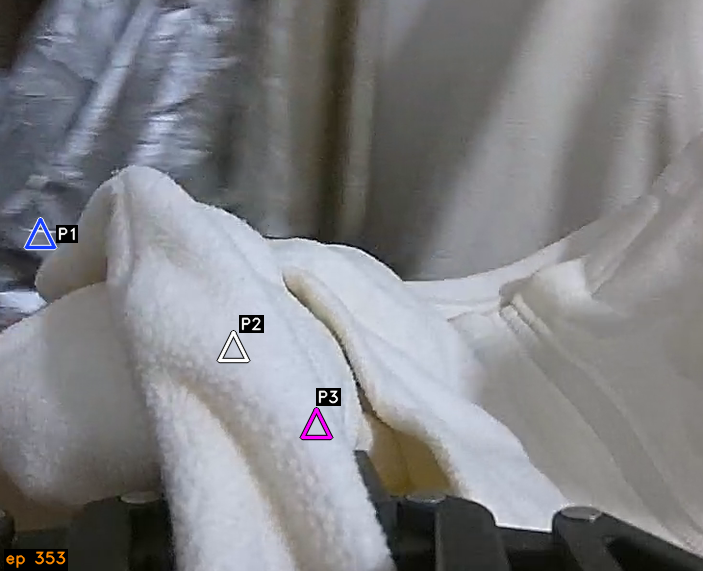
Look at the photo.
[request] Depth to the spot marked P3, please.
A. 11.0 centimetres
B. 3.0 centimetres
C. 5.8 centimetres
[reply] A. 11.0 centimetres
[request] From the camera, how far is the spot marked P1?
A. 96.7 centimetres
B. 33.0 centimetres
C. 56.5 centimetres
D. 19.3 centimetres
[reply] A. 96.7 centimetres
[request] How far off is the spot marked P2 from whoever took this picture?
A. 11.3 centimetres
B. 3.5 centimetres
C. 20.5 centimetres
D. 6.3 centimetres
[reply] A. 11.3 centimetres
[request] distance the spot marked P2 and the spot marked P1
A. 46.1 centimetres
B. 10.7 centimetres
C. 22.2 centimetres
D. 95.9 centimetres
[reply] D. 95.9 centimetres
